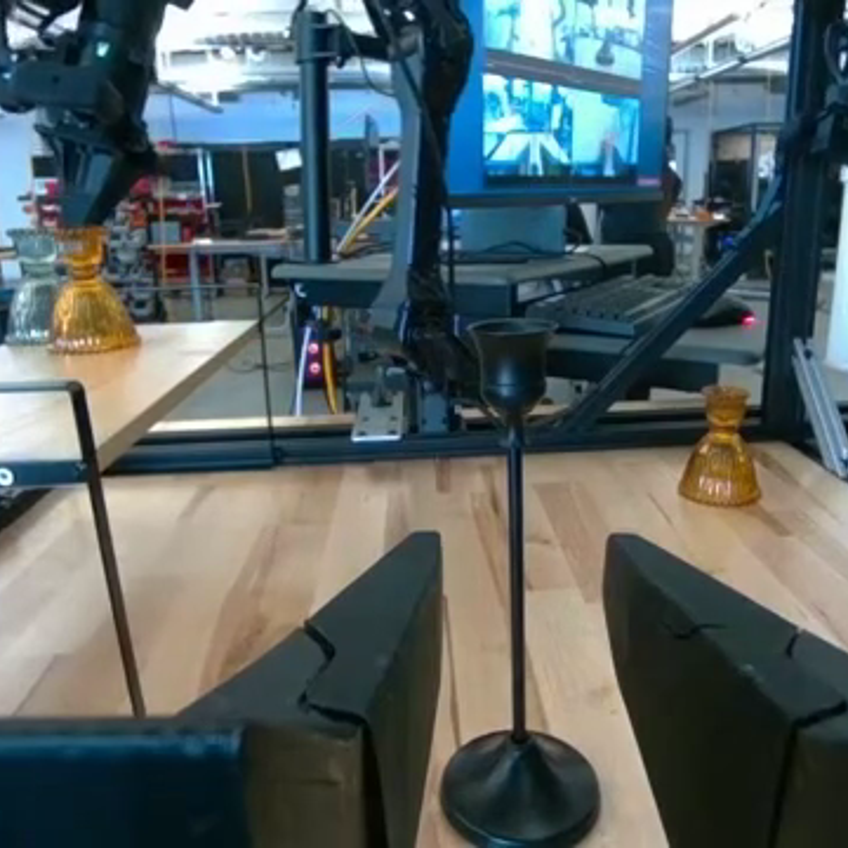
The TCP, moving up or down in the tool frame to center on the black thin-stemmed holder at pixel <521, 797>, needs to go 18.3 centimetres down.
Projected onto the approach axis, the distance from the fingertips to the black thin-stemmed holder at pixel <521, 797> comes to 13.7 centimetres.
